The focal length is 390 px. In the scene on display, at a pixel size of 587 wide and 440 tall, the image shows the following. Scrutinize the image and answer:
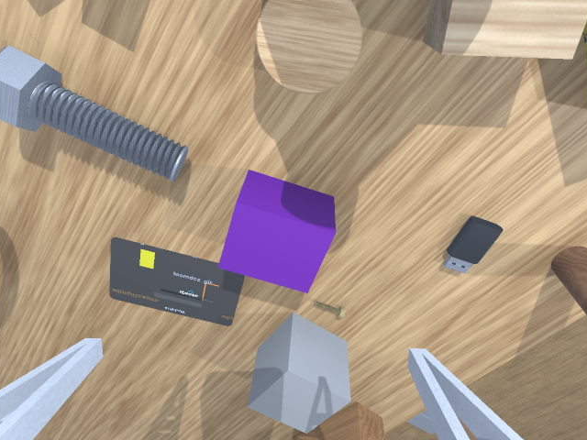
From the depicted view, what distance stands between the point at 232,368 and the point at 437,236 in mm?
184

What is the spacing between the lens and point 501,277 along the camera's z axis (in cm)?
24.0

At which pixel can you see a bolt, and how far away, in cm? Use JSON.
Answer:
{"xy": [37, 97], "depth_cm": 17.6}

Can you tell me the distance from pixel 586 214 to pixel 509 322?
0.282 ft

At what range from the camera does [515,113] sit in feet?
0.615

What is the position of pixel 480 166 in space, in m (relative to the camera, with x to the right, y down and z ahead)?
(0.097, -0.028, 0.203)

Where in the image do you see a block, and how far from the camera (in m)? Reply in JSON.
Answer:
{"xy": [279, 232], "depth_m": 0.189}

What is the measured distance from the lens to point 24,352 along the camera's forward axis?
310mm

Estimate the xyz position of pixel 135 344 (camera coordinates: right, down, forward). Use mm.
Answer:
(-119, 94, 296)

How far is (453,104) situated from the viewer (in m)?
0.187

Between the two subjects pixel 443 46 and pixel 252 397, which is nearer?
pixel 443 46

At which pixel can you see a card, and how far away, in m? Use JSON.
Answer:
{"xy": [172, 282], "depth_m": 0.259}

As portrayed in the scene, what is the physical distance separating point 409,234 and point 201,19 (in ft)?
0.510

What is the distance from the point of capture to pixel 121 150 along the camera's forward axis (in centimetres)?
18.5

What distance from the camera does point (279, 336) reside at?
10.46 inches

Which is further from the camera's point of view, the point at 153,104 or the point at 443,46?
the point at 153,104

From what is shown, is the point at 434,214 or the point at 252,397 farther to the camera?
the point at 252,397

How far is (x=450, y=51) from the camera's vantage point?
0.146 m

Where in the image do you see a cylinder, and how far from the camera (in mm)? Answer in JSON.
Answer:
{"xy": [308, 42], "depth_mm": 150}

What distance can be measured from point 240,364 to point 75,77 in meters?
0.221

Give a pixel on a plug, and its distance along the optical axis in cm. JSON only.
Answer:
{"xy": [471, 244], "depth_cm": 22.0}

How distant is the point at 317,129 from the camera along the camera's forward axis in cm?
19.8
